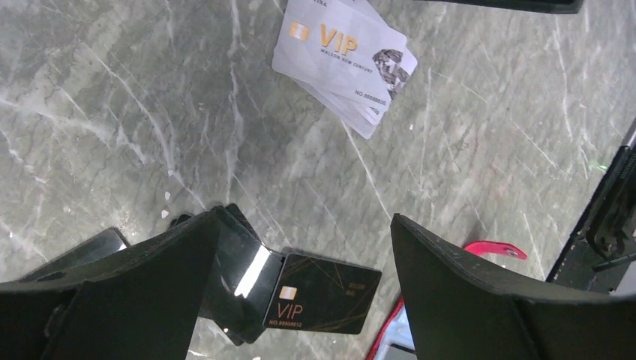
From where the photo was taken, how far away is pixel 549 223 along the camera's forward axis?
333 mm

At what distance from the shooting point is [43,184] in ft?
0.528

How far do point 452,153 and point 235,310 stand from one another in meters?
0.204

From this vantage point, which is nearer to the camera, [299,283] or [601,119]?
[299,283]

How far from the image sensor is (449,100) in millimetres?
256

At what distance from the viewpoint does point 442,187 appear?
26.7 centimetres

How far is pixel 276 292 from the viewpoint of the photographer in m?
0.217

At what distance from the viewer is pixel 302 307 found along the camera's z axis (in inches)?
8.96

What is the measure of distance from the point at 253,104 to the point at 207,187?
5.7 cm

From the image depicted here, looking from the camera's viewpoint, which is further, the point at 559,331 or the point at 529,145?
the point at 529,145

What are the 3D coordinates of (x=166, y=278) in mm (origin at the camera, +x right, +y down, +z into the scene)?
(-46, 29, 97)

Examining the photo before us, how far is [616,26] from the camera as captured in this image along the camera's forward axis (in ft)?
1.067

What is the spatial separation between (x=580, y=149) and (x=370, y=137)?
0.853 ft

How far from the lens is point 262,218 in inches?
8.25

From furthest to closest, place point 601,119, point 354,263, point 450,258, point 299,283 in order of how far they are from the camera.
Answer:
point 601,119 > point 354,263 > point 299,283 > point 450,258

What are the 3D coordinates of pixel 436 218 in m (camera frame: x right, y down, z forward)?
(0.100, 0.031, 0.270)
